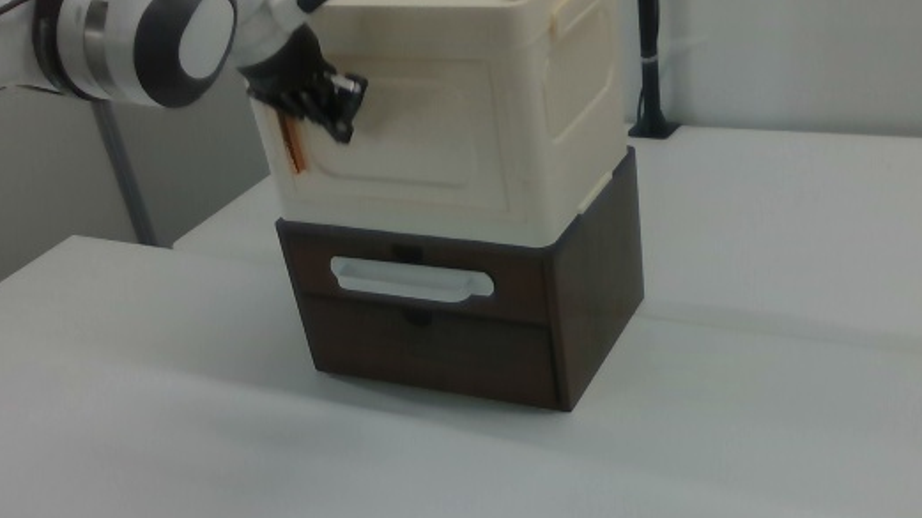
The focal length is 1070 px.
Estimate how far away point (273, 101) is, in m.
1.052
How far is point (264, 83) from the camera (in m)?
0.965
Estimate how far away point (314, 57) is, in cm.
96.9
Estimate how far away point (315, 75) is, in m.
0.979
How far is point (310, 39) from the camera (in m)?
0.963
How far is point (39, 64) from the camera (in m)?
0.829
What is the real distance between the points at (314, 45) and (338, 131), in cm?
12.5
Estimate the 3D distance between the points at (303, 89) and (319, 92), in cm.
1.5
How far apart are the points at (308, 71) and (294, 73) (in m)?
0.015
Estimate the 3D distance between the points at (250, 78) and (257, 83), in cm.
0.8
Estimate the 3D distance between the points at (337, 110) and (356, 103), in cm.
5.3
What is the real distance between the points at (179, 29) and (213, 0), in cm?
3.9
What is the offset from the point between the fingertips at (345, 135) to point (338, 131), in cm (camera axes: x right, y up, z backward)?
-0.3, -0.2, 2.6
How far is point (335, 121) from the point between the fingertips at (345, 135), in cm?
4.9
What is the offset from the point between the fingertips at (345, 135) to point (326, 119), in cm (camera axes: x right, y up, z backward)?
-1.2, 0.5, 5.1
